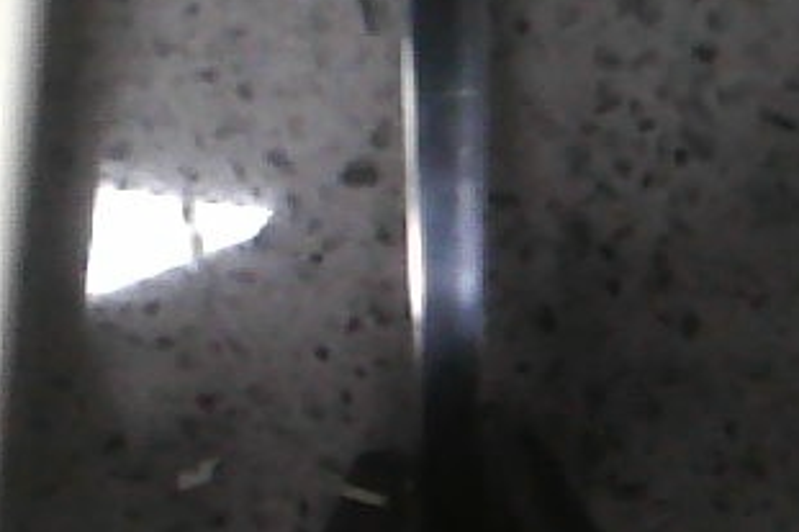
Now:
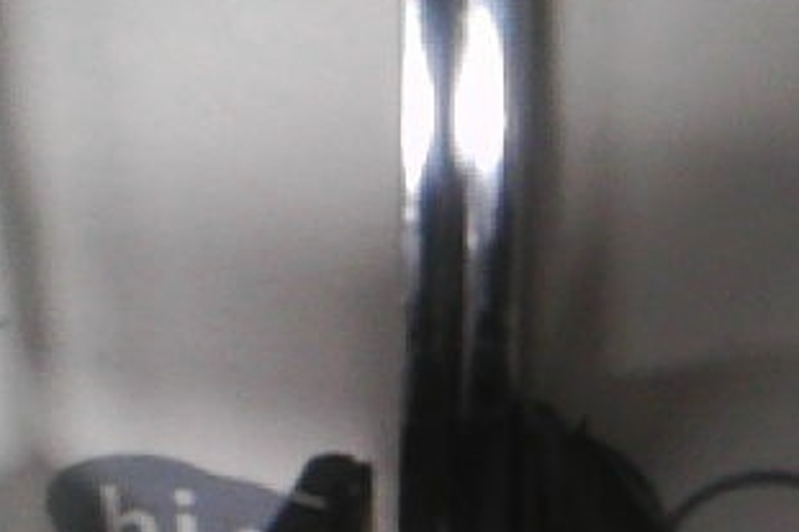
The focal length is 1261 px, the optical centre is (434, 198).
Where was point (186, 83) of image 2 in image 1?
out of view
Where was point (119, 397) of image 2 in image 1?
out of view
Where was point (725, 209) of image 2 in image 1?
out of view
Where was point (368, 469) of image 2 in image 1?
on the gripper
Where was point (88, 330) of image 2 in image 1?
out of view
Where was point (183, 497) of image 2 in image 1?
out of view
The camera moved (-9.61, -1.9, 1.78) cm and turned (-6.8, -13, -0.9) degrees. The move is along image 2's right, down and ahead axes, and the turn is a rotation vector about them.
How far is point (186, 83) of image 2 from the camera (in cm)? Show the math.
Same point in image 1: out of view, so can't triangulate
Depth by eye ≈ 12.4 cm
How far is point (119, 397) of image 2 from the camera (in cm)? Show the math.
Same point in image 1: out of view, so can't triangulate
Depth by eye ≈ 13.6 cm
